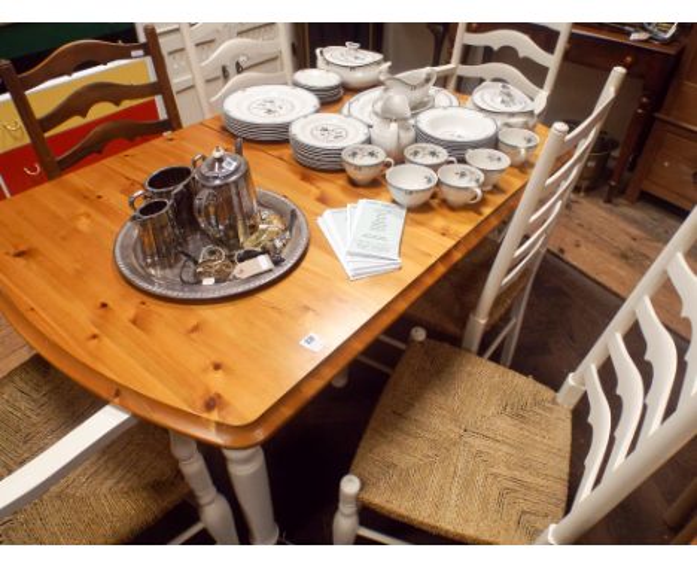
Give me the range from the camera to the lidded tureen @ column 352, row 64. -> 1.88 meters
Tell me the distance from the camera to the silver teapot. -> 1.29 meters
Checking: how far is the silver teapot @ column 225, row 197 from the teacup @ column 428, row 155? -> 0.51 meters
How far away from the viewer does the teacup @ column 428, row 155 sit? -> 1.54 meters
